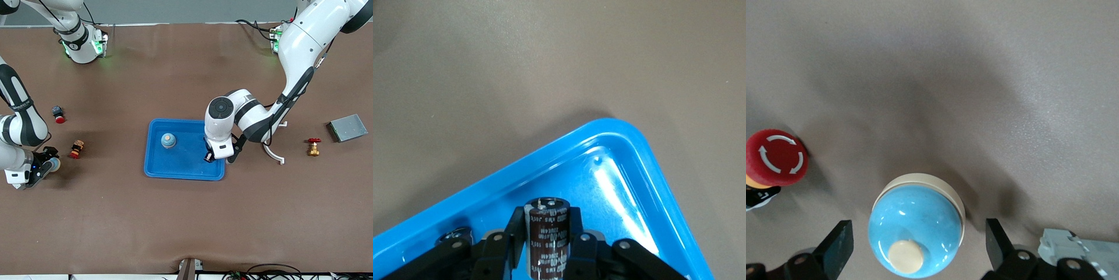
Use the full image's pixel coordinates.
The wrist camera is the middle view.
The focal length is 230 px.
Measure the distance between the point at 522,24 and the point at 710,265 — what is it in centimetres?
28.9

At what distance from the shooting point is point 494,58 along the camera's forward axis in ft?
0.643

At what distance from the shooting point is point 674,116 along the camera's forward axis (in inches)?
8.21

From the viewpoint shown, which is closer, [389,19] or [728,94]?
[389,19]

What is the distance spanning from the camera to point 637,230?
0.695 feet

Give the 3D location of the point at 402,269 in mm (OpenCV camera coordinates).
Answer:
(-65, 52, 93)

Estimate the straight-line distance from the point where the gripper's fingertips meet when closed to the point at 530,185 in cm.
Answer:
4.8

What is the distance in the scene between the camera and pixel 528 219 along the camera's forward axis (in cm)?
14.6

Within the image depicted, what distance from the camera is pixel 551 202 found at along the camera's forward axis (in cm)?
15.7

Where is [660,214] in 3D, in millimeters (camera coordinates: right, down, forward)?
(82, 61, 188)

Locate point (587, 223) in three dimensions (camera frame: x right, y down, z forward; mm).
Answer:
(24, 75, 208)

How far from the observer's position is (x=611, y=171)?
206 mm

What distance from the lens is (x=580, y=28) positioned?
19.8 cm

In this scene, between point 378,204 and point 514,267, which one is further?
point 378,204

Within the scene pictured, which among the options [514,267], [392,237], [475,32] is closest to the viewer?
[514,267]

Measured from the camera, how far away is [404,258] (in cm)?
19.6

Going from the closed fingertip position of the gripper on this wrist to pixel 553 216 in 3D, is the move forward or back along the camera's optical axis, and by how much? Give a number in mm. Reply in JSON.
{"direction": "back", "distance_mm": 22}

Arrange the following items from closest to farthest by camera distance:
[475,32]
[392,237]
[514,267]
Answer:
[514,267] < [392,237] < [475,32]

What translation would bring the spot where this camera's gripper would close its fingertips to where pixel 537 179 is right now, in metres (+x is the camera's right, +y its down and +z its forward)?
(-0.011, -0.029, 0.037)

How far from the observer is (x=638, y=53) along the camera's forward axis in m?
0.202

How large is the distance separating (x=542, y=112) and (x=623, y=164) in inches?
3.38

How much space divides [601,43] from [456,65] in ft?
0.422

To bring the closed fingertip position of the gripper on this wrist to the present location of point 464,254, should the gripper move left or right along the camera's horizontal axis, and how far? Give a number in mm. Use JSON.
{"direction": "left", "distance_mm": 36}

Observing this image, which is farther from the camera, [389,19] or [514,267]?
[389,19]

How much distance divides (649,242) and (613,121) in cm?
12.7

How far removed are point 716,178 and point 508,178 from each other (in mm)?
194

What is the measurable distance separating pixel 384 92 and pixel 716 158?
1.006ft
